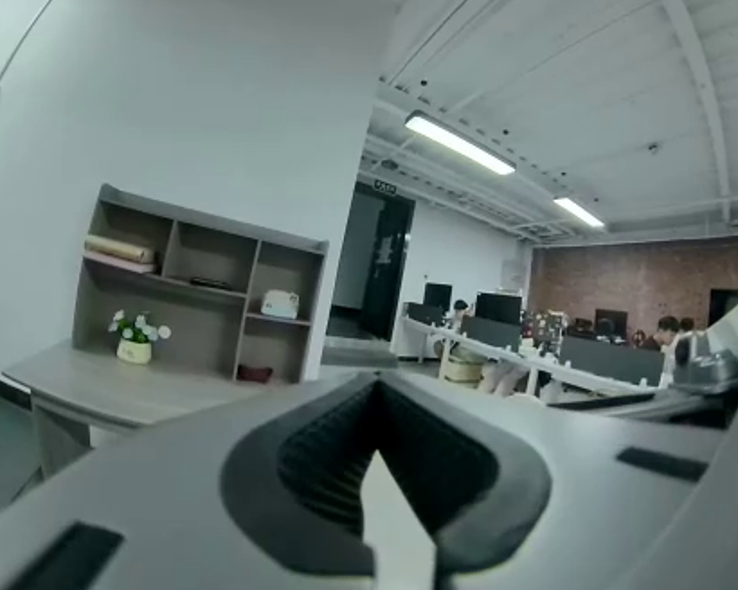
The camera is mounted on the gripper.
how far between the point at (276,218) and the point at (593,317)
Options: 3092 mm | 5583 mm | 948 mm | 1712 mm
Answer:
5583 mm
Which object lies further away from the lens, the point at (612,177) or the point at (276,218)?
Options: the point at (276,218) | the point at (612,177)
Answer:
the point at (612,177)
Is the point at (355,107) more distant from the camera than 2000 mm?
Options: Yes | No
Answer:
No
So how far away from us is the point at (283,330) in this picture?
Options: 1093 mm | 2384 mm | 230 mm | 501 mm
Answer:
1093 mm
